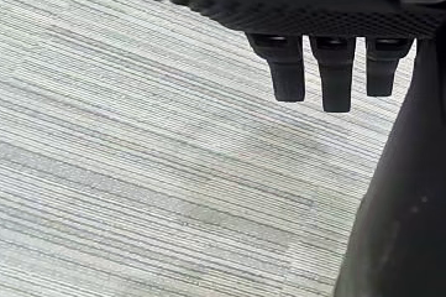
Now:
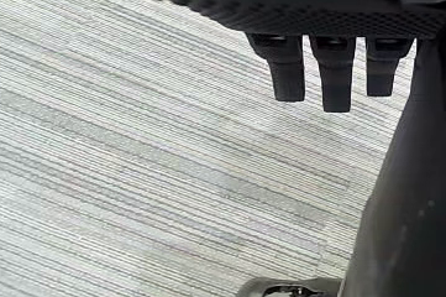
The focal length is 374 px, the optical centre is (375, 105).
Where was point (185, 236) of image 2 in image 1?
[142, 268]
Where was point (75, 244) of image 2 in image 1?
[25, 282]
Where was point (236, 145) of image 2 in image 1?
[194, 170]
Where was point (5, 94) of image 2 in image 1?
out of view
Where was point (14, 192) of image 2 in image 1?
out of view
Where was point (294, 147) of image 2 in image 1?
[255, 169]
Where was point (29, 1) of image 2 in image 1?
out of view
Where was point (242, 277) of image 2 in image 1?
out of view
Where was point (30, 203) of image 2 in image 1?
out of view
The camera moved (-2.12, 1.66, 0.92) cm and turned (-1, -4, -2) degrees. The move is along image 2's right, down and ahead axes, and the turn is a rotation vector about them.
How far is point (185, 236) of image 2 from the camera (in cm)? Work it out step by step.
Same point in image 1: (142, 268)
Lens distortion: small
With the camera's turn undone = (142, 268) rotated by (1, 4, 2) degrees = (173, 247)
Shift in x = 173 - 185 = -12 px
Pixels from centre = 173 - 375 = -202 px
Depth = (focal length · move right - pixels from centre · move ahead) / shift = (374 · (-2.12) - (-202) · 0.92) / (-12) = (-792.88 - (-185.84)) / (-12) = -607.04 / (-12) = 50.6 cm
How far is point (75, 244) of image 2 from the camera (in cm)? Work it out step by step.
Same point in image 1: (25, 282)
Lens distortion: small
With the camera's turn undone = (25, 282) rotated by (1, 4, 2) degrees = (68, 253)
Shift in y = 253 - 244 = 9 px, too small to triangulate
Depth ≈ 48.3 cm
